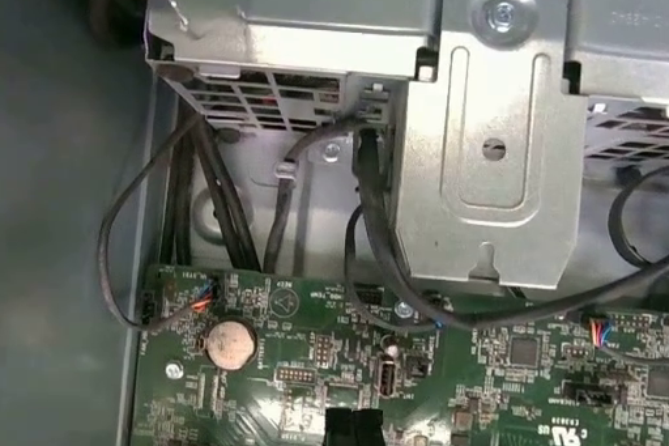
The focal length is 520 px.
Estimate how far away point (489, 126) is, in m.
0.14
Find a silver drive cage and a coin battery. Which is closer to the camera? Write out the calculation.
Silver drive cage: at (490, 102), depth ≈ 13.8 cm
Coin battery: at (231, 339), depth ≈ 21.3 cm
Comparison: 13.8 < 21.3
Closer to the camera: silver drive cage
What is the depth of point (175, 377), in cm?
21.9
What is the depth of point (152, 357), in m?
0.22
